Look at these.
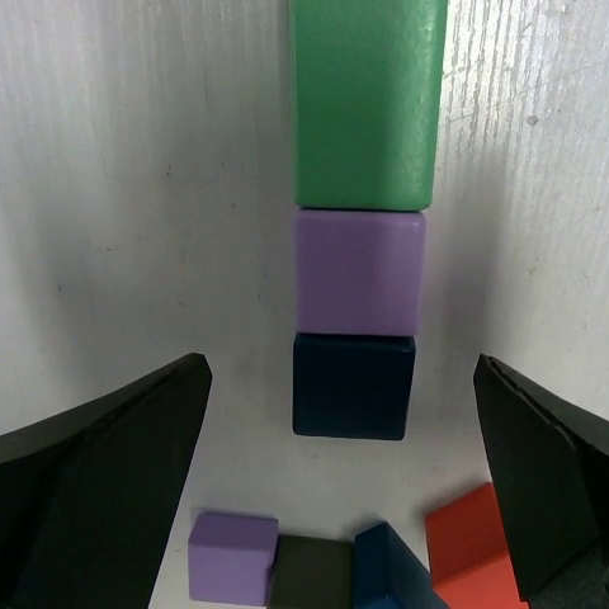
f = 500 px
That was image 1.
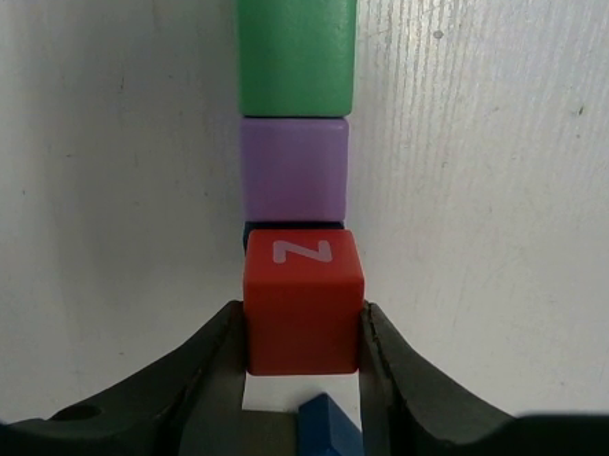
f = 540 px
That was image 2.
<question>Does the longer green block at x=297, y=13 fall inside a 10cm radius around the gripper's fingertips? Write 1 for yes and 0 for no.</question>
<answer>1</answer>
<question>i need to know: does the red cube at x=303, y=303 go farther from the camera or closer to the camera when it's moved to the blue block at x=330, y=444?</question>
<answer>farther</answer>
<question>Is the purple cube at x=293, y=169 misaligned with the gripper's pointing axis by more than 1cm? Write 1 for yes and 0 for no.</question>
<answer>1</answer>
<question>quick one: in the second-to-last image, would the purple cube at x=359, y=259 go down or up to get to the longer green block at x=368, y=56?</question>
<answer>up</answer>
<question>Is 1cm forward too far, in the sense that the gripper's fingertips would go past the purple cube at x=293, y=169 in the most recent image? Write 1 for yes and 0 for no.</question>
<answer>0</answer>
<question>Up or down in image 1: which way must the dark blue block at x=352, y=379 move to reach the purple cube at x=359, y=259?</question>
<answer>up</answer>
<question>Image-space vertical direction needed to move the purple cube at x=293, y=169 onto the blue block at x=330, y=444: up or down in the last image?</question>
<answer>down</answer>
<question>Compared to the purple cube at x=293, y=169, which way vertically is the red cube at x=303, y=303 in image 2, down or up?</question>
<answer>down</answer>
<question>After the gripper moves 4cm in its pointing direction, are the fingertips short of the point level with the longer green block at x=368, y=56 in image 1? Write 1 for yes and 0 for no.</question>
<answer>0</answer>
